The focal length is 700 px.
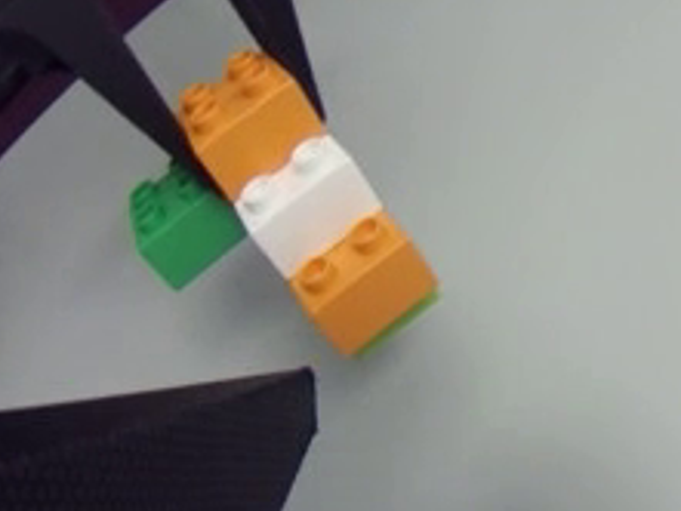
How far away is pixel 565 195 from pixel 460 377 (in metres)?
0.097

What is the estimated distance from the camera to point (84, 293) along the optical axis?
1.465 feet

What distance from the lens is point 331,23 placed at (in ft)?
1.650

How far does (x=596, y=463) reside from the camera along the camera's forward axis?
0.228 m

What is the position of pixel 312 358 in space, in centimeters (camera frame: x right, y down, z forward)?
(-1.4, 4.7, 32.1)

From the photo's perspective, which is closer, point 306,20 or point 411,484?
point 411,484

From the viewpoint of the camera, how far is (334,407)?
0.299m

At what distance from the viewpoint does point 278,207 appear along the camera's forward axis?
0.172m

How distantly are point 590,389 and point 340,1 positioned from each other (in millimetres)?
379

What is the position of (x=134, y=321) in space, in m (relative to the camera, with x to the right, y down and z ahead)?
(-0.124, 0.039, 0.404)

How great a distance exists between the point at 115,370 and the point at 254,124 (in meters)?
0.257

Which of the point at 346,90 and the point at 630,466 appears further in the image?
the point at 346,90

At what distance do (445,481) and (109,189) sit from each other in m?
0.359

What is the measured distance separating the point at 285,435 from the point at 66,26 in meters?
0.124

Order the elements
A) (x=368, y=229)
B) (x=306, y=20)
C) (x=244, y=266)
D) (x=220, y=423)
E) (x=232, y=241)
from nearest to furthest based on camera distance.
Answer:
(x=220, y=423)
(x=368, y=229)
(x=232, y=241)
(x=244, y=266)
(x=306, y=20)

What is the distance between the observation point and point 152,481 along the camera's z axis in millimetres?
74

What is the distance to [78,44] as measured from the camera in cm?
17.1

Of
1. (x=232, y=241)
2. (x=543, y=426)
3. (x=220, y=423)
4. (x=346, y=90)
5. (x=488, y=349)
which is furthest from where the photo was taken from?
(x=346, y=90)

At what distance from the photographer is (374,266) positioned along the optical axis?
0.172m

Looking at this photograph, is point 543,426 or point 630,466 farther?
point 543,426

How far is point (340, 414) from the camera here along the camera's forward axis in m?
0.296

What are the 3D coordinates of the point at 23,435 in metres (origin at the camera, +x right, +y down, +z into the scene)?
(-0.032, 0.018, 0.063)
